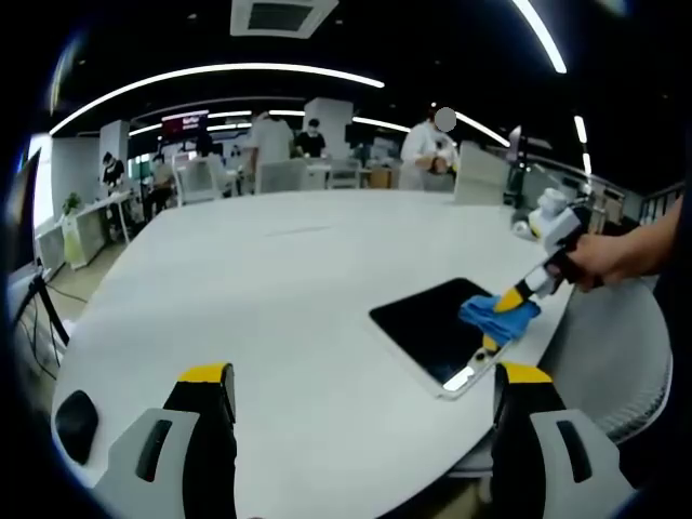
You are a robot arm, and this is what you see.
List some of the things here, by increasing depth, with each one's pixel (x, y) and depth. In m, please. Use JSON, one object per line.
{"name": "black tablet", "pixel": [426, 325], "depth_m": 0.295}
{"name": "gray chair", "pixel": [196, 180], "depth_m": 1.669}
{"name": "gray chair", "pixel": [289, 175], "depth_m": 2.023}
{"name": "gray chair", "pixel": [343, 173], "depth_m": 3.140}

